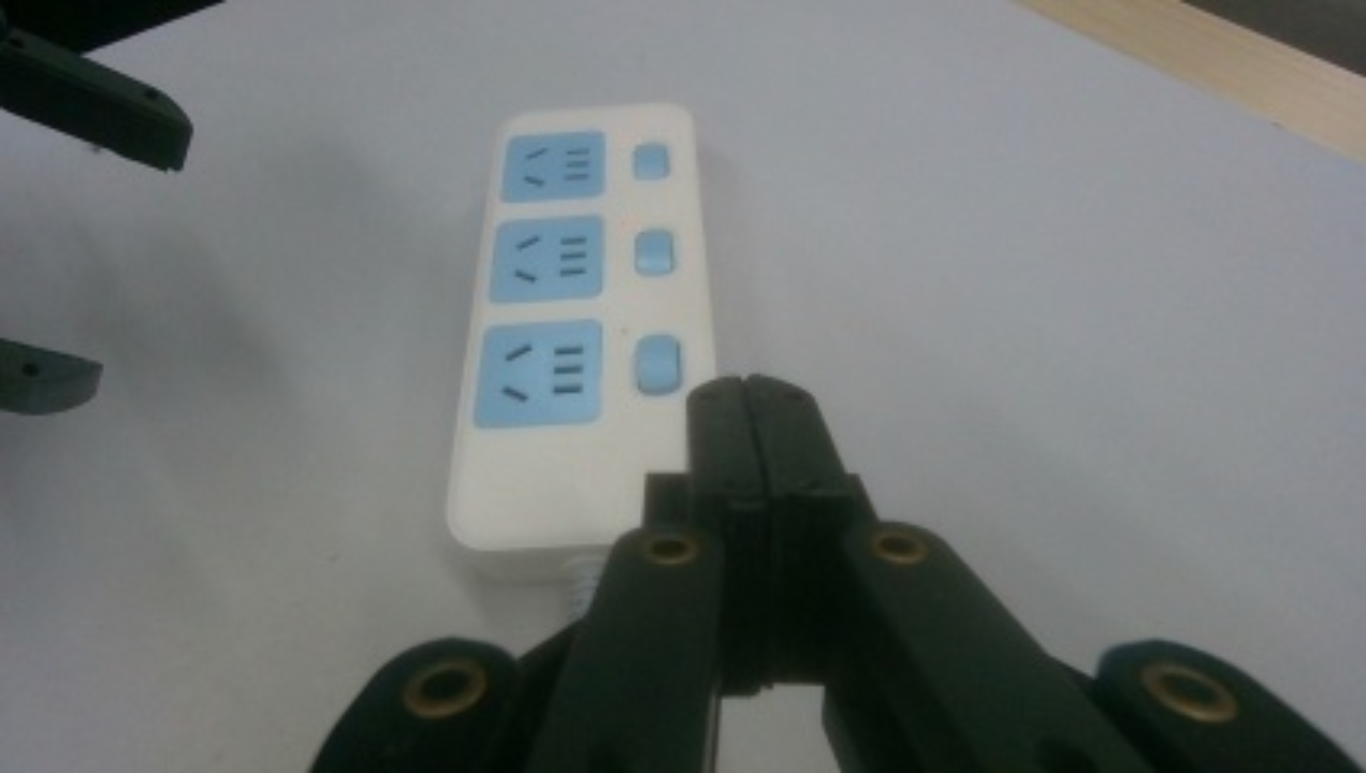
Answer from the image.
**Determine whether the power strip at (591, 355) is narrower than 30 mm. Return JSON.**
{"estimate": false}

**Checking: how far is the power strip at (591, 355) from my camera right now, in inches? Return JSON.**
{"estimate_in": 7.7}

